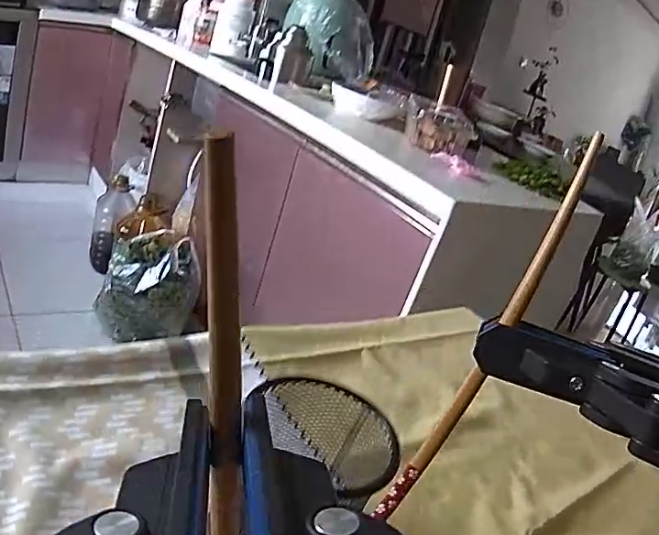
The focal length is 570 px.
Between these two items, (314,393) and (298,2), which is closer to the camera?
(314,393)

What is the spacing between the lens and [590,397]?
0.18 meters

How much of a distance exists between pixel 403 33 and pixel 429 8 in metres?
0.30

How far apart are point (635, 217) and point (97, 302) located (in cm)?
235.3

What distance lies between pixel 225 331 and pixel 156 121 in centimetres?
194.4

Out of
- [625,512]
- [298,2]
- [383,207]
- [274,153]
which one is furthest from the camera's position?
[298,2]

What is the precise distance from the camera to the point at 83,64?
2.16 meters

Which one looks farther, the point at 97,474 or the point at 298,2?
the point at 298,2

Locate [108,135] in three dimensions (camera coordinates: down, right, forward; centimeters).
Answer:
(-58.3, -94.2, 227.0)

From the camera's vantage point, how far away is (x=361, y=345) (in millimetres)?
565

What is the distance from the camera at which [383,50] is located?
3.79 meters

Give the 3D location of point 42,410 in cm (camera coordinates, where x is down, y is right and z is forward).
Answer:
(10.1, -19.5, 34.5)

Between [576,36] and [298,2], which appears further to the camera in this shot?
[576,36]

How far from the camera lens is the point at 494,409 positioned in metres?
0.54

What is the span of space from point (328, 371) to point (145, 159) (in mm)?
1672

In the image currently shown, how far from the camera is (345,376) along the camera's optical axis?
1.674ft

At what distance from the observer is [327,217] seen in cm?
113.6

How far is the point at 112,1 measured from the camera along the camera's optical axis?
243.0 cm

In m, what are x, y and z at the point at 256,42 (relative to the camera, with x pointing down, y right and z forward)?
(-0.755, -0.224, 1.781)

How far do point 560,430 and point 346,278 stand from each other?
613 mm

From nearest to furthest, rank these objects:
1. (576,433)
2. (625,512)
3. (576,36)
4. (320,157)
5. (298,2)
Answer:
(625,512) < (576,433) < (320,157) < (298,2) < (576,36)

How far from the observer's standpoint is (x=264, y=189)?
1.32 meters

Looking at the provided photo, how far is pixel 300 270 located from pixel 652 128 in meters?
6.98
